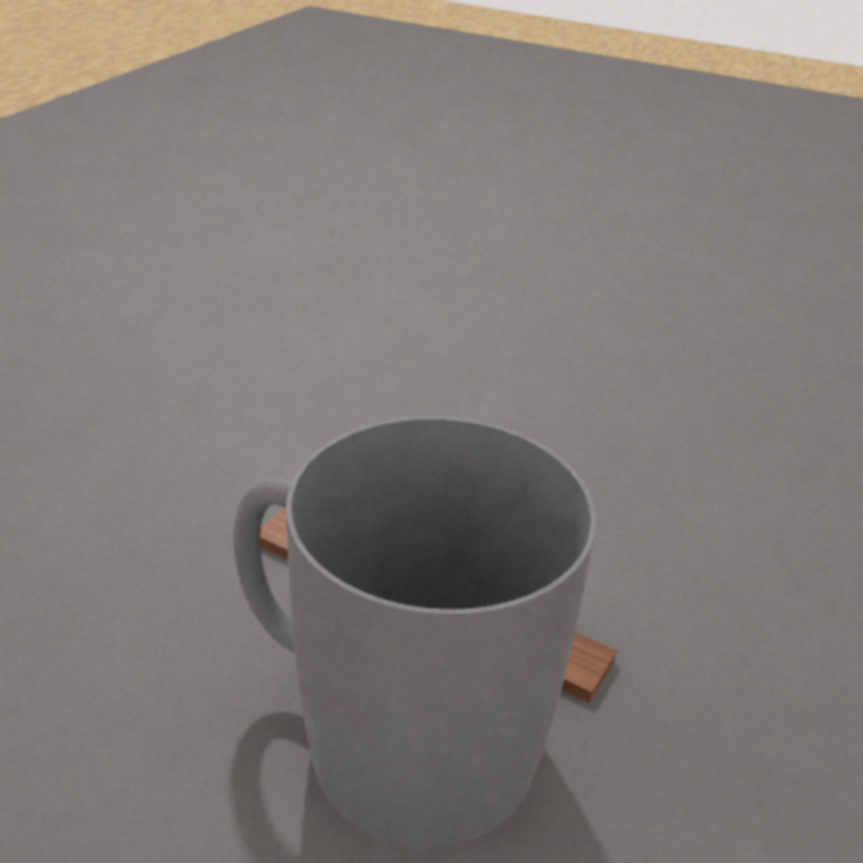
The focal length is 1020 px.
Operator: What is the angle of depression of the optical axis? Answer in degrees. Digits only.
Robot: 35
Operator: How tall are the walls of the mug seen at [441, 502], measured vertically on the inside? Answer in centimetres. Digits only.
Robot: 11
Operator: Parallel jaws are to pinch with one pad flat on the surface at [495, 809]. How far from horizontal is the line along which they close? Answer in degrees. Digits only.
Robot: 7
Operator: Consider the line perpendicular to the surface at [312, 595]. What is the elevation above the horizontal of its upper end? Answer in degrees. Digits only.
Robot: 0
